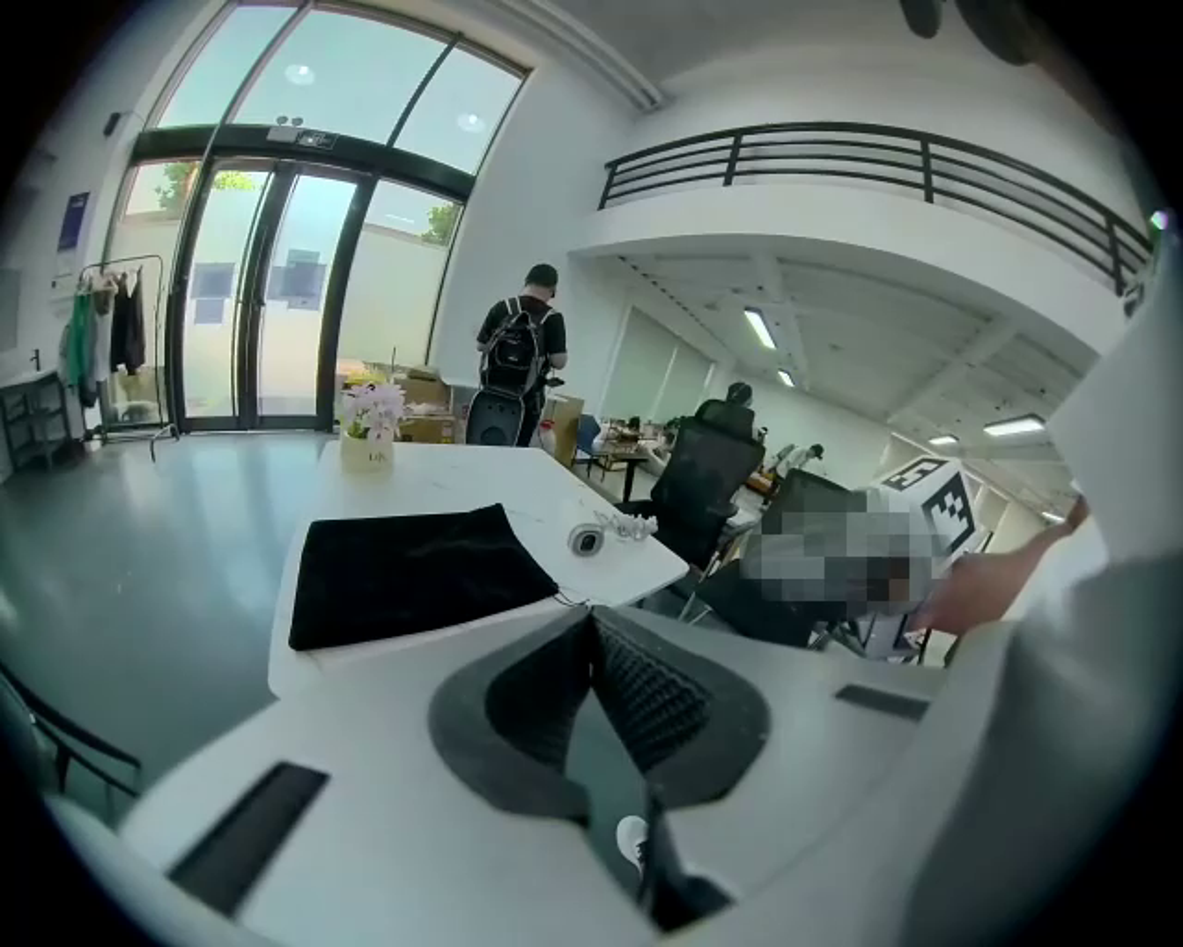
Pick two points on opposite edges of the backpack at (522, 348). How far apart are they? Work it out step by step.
True size ≈ 32.6 cm
Edge pixels: (490, 340), (546, 355)
Size in the image = √((546 - 490)² + (355 - 340)²) = 58 px
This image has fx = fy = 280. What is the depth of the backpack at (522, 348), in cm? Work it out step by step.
Depth = focal length · true size / size in the image = 280 · 32.6 / 58 = 157.4 cm
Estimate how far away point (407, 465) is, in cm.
63.7
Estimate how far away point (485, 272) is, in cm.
234.0
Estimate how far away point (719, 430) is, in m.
1.447
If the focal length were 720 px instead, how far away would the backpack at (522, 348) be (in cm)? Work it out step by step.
Depth = focal length · true size / size in the image = 720 · 32.6 / 58 = 404.7 cm
